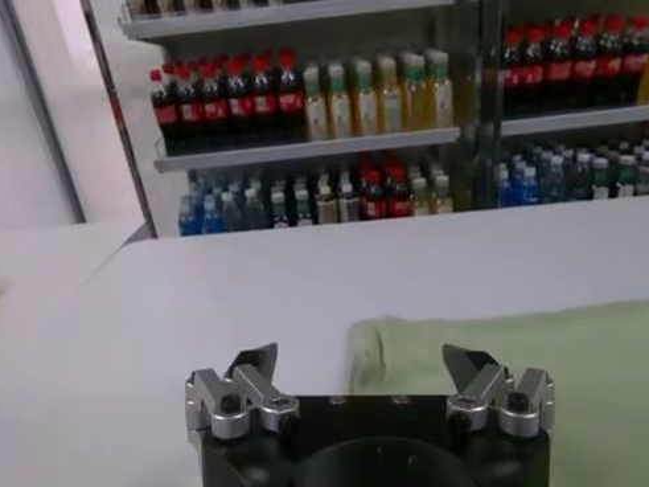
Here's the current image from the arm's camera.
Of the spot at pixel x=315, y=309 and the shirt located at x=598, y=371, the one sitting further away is the spot at pixel x=315, y=309.
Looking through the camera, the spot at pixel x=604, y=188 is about 1.306 m away.
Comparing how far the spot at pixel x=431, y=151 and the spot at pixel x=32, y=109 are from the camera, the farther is the spot at pixel x=32, y=109.
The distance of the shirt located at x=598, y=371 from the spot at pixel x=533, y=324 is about 0.055 m.
